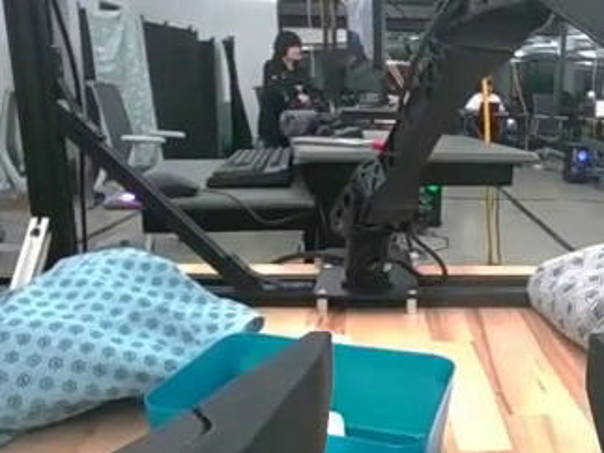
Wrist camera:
[request] If I'm looking through this camera, how far away is the point at x=311, y=137? A rough figure will do.
[reply] 128 centimeters
[request] If I'm looking through this camera, how far away is the point at x=42, y=34? A rough figure will do.
[reply] 70 centimeters
[request] If I'm looking through this camera, how far away is the point at x=101, y=49? A rough figure will do.
[reply] 479 centimeters
[request] If I'm looking through this camera, how far away is the point at x=81, y=199? A rough figure will do.
[reply] 78 centimeters
[request] If I'm looking through this camera, how far away is the point at x=242, y=14? A rough figure will do.
[reply] 506 centimeters
